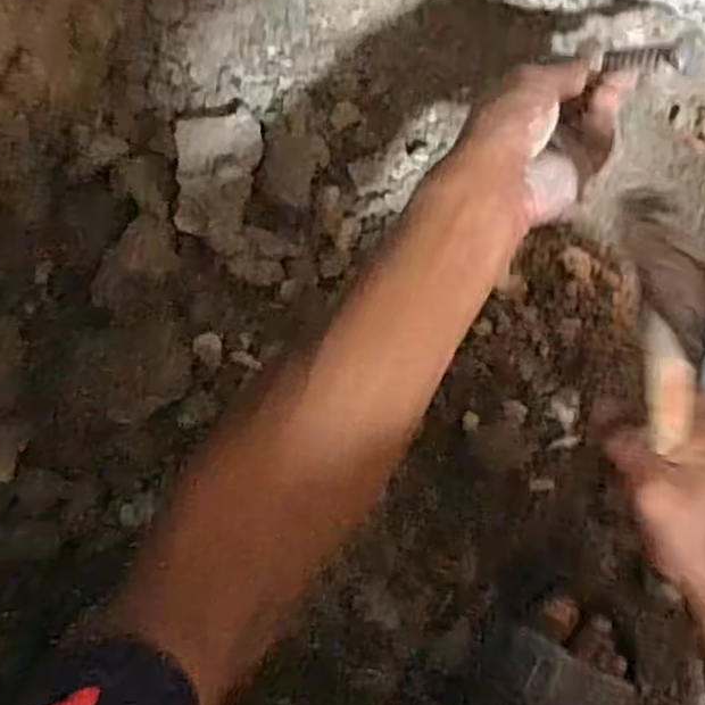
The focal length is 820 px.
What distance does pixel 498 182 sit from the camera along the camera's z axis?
0.394 metres

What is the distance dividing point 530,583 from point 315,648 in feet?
0.535

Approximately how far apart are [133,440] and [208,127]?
23.0 cm

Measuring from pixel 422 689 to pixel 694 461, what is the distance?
290 millimetres

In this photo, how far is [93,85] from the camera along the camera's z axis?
0.534 m

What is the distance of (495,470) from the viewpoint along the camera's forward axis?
578 millimetres

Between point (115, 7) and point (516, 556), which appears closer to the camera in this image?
point (115, 7)

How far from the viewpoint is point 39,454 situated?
596 mm

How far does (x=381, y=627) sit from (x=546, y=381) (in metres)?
0.214

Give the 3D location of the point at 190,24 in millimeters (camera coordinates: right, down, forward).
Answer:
(-107, -220, 539)

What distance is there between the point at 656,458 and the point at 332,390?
0.170m

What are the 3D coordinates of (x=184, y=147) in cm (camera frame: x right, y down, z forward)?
(-11.1, -13.9, 54.5)

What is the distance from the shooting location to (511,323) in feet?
1.861

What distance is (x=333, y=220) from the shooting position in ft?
1.873

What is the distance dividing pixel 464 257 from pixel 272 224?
216 mm

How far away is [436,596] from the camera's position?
1.951 ft

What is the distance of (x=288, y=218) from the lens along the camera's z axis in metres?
0.570

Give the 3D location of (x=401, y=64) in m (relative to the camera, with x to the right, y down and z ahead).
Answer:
(0.035, -0.198, 0.545)

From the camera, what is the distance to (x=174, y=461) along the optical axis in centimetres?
60.8
